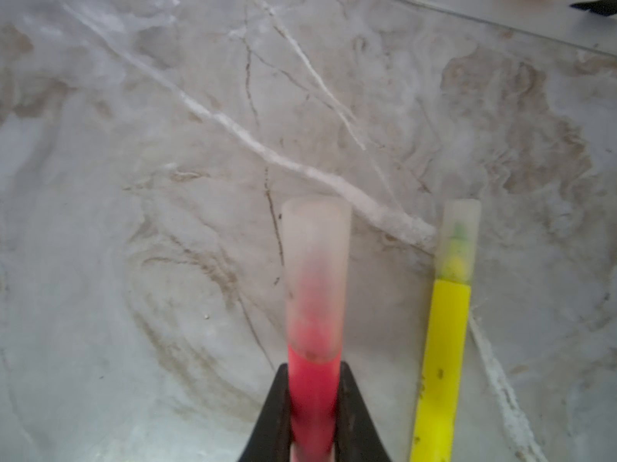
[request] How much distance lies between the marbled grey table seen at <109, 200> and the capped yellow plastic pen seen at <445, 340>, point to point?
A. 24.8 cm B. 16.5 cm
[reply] B
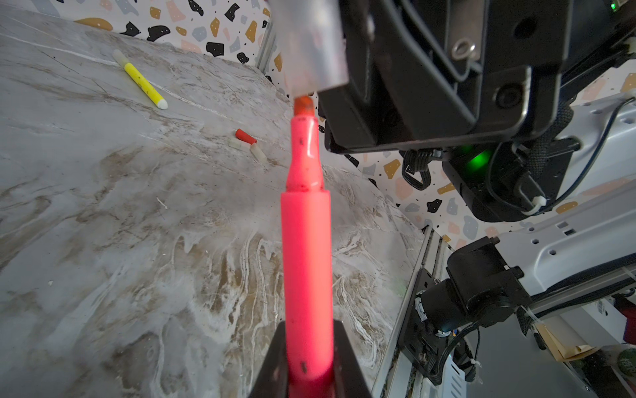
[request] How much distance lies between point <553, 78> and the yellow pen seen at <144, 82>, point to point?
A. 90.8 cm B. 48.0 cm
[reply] B
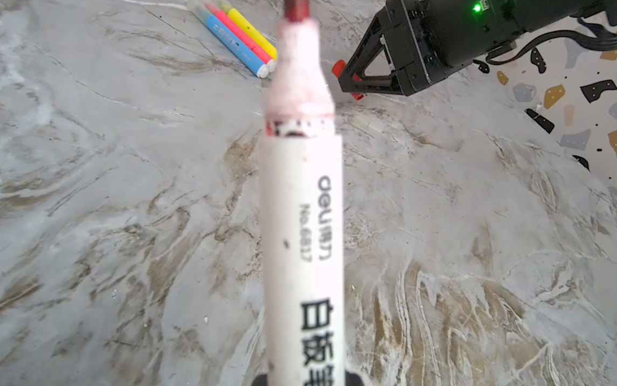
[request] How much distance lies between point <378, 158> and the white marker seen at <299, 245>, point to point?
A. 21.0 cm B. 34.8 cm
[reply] B
